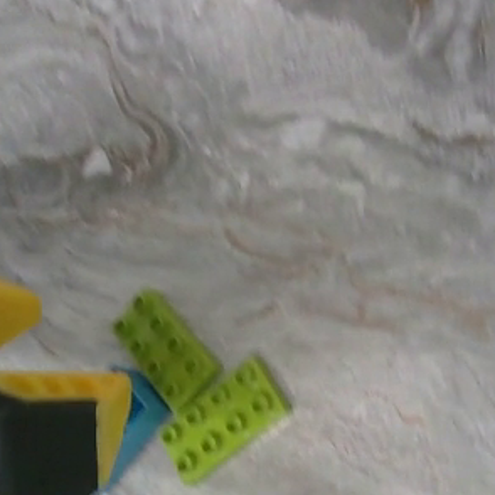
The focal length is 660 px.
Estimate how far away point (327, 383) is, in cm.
29.7
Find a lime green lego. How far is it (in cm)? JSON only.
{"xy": [244, 403], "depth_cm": 30.4}
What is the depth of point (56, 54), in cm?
42.1
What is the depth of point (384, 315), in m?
0.290
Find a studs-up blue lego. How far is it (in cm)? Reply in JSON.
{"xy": [150, 411], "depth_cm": 31.7}
